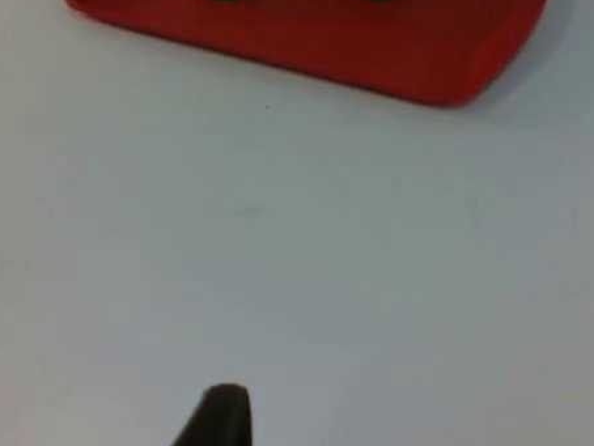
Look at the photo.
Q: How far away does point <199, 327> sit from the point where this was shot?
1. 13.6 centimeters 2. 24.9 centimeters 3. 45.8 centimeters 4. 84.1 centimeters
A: 3
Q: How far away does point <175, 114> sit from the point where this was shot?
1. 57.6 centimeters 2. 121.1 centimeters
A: 1
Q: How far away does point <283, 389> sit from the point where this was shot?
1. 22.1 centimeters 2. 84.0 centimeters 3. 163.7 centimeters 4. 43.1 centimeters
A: 4
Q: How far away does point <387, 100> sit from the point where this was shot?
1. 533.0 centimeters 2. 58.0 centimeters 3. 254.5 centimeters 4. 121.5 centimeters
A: 2
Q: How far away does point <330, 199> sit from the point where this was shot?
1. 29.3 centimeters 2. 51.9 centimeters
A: 2
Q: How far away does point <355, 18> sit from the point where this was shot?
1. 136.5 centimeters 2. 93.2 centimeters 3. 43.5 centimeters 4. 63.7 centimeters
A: 4
